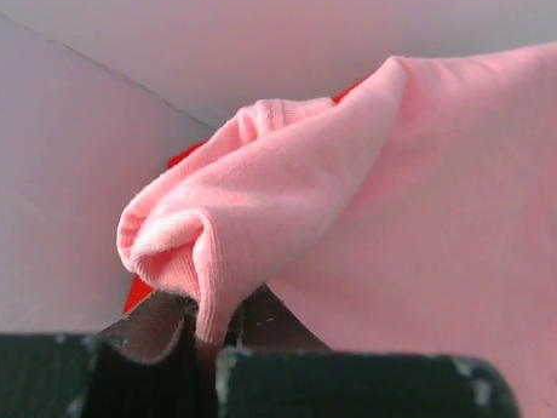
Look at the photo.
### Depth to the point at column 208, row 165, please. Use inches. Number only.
4.6

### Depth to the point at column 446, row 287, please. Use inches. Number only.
7.6

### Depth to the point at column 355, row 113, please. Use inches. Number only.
5.7

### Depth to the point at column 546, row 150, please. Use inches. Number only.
7.5

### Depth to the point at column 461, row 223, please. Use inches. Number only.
7.3

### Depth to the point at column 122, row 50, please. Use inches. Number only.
16.4

